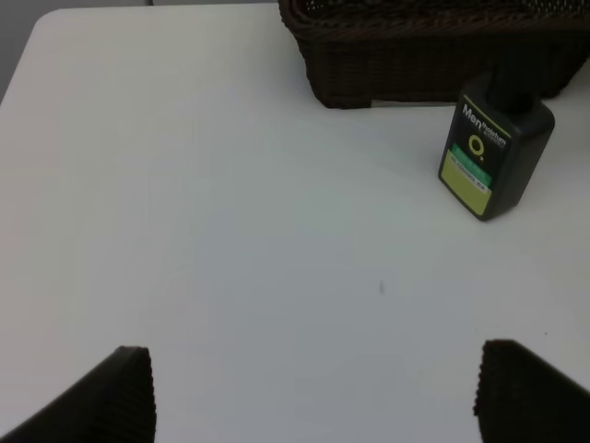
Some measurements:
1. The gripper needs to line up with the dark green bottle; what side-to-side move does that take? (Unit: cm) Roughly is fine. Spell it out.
Thirteen centimetres to the right
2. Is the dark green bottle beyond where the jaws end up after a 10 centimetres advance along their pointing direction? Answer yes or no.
Yes
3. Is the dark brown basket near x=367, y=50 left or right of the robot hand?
Right
